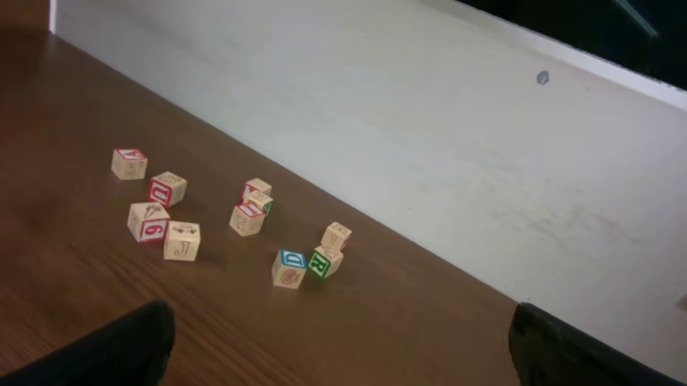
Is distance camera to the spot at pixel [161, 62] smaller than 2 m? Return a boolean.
true
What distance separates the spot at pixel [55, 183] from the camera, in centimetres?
39.1 cm
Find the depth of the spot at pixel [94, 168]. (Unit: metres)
0.445 m
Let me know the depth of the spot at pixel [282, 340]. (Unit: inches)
13.0 in
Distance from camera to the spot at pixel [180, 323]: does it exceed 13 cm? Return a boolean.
true
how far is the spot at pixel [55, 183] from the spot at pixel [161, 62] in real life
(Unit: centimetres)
46.8 cm
